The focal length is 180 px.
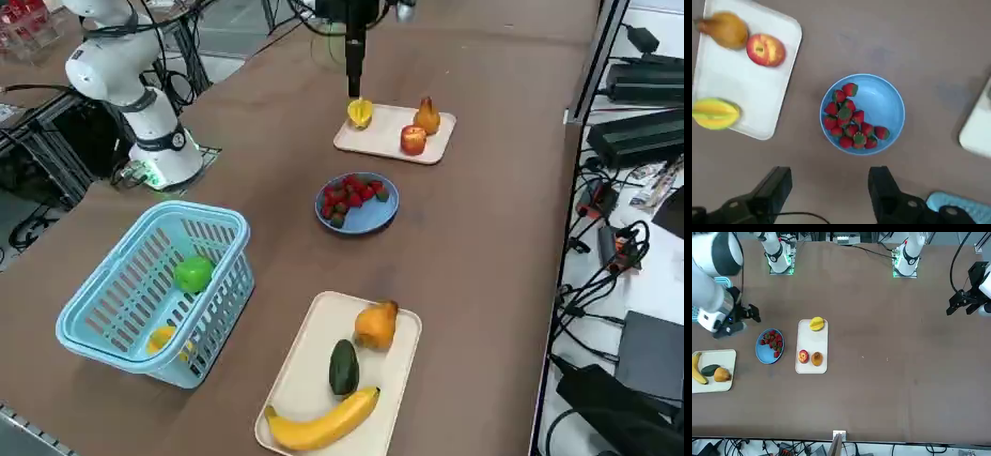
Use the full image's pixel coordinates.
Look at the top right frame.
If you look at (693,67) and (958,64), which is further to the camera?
(693,67)

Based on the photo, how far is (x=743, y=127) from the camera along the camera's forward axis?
474 millimetres

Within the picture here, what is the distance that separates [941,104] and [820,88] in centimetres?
29.5

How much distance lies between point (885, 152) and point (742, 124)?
0.381 metres

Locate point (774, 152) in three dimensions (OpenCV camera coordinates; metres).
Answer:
(-0.186, 0.103, 0.490)

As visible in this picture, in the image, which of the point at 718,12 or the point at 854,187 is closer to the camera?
the point at 718,12

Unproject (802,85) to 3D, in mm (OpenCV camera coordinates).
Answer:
(-98, -69, 439)

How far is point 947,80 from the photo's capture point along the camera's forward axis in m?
0.416

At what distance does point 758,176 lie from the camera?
51.2 centimetres

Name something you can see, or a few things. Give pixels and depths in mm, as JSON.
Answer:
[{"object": "dark red strawberries", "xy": [852, 130], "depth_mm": 429}, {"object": "blue bowl", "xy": [887, 102], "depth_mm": 433}]

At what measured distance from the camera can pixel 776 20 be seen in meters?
0.404

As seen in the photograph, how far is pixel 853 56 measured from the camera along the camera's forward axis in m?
0.415

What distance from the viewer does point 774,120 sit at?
46.4cm

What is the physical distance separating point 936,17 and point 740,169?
0.627m

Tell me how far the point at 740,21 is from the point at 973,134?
59.7cm

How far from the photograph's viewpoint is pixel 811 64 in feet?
1.397

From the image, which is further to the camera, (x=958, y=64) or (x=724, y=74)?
(x=724, y=74)

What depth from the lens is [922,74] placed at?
0.416 metres
